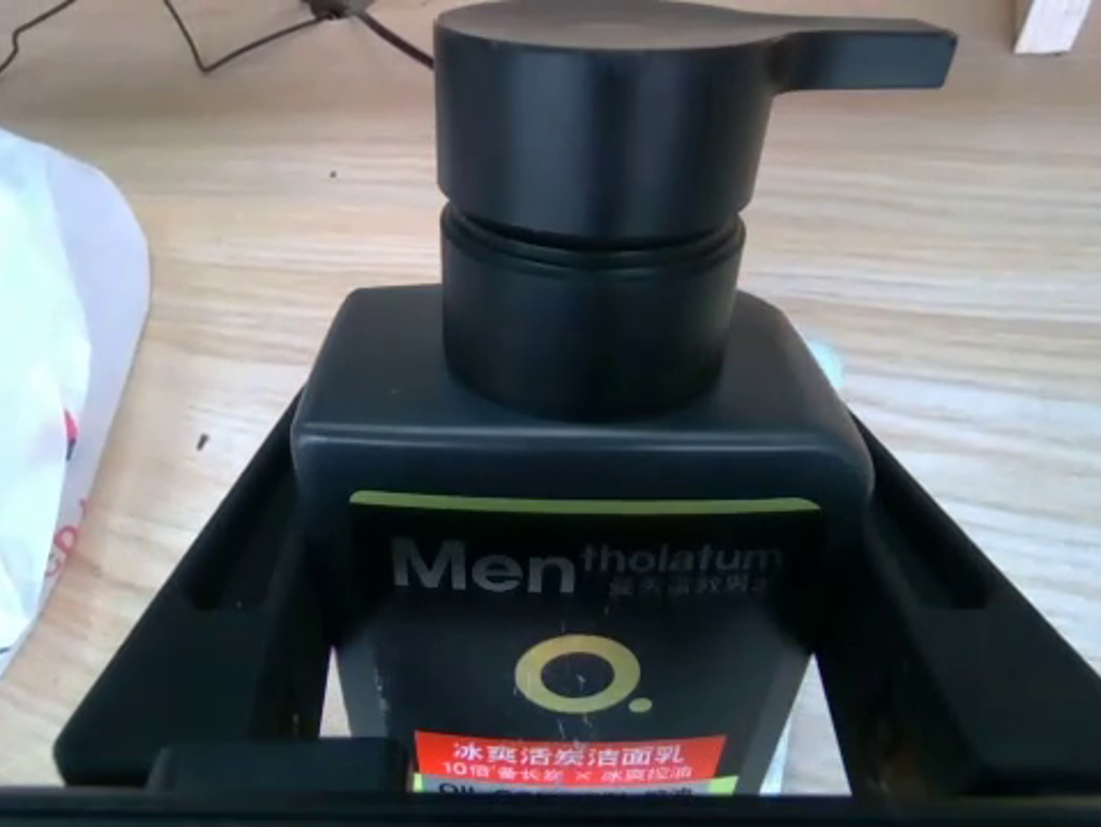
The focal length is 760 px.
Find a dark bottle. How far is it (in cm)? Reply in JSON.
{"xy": [586, 480], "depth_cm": 8.3}
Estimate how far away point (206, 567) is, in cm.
8.7
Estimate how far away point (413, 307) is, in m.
0.108
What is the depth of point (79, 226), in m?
0.307
